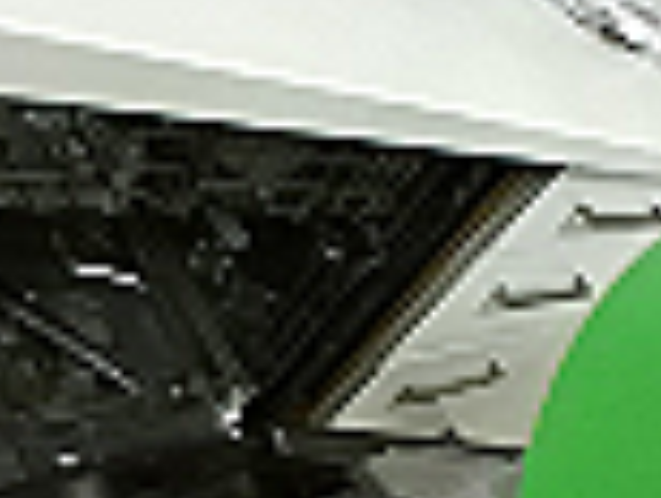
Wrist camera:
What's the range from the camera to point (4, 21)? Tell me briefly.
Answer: Depth: 15.6 inches.
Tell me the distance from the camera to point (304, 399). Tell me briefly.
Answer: Approximately 46.1 inches.
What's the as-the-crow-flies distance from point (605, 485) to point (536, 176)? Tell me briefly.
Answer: ~32.0 inches
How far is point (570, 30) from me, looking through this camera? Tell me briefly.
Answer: Roughly 42.3 inches from the viewpoint.
